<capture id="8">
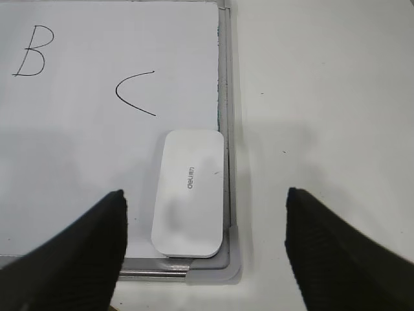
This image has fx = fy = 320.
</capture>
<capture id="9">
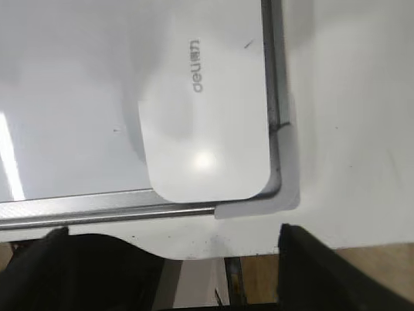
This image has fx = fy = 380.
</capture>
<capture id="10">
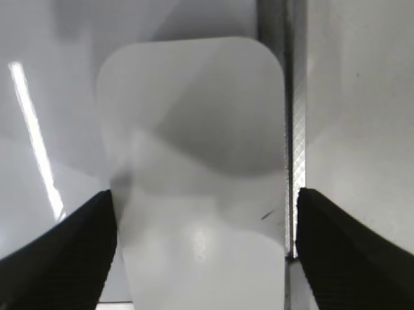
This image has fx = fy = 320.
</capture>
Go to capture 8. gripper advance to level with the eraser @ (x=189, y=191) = 14.9 cm.
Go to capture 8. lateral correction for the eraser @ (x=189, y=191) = Left.
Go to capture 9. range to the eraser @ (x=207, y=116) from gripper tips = 7.9 cm.
